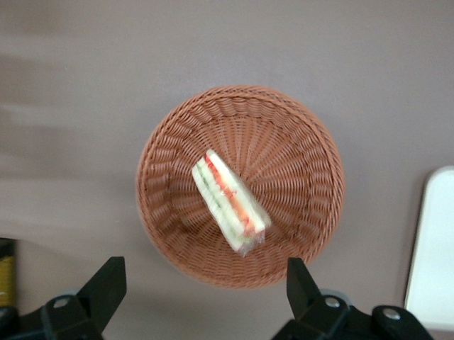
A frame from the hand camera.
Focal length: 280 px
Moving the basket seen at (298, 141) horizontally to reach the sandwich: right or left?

left

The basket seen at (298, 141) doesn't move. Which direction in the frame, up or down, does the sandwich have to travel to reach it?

up

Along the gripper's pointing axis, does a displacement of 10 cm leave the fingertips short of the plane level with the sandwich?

yes

